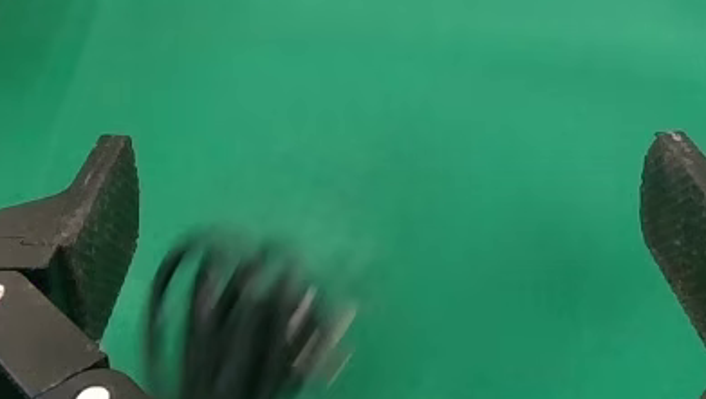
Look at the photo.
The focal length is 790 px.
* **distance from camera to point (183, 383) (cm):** 29.7
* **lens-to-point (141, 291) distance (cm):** 31.7
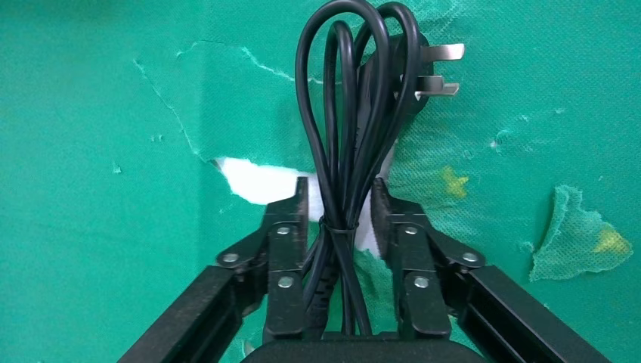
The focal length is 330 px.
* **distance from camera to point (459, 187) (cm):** 16.8
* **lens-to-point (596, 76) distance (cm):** 14.6
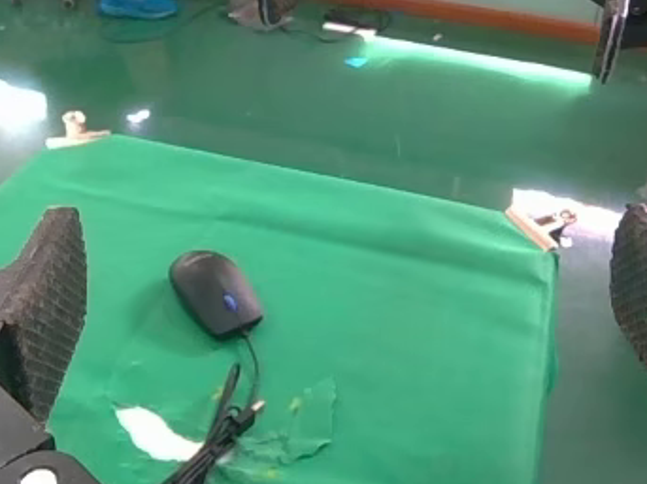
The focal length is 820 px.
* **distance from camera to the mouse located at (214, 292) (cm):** 72.1
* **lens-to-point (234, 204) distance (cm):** 87.6
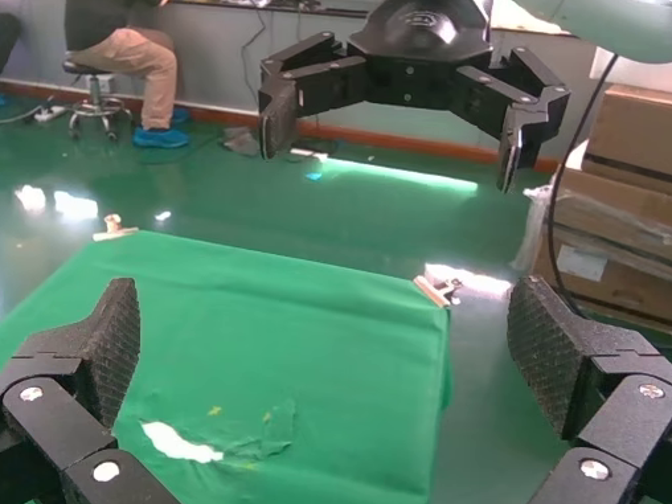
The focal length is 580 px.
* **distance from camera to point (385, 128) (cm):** 339.4
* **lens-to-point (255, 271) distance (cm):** 89.3
